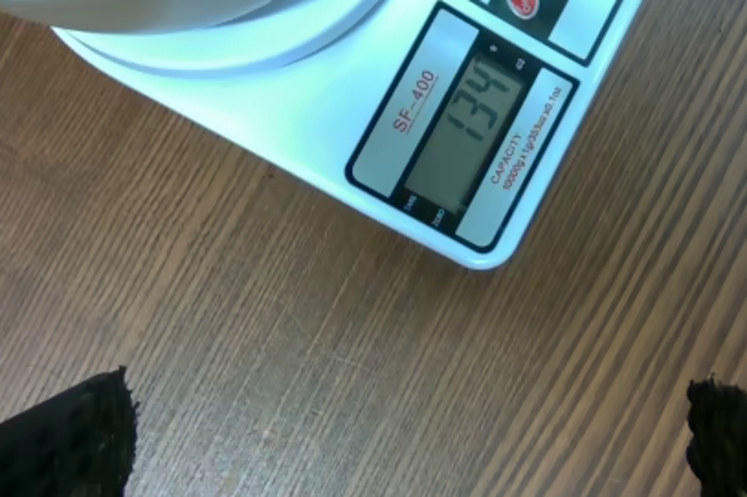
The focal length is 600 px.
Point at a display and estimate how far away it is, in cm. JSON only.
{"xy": [474, 116], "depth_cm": 20.0}
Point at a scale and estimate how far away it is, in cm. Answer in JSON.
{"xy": [406, 81], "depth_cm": 19.8}
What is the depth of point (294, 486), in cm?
20.9
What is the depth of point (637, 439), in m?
0.21
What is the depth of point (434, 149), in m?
0.20
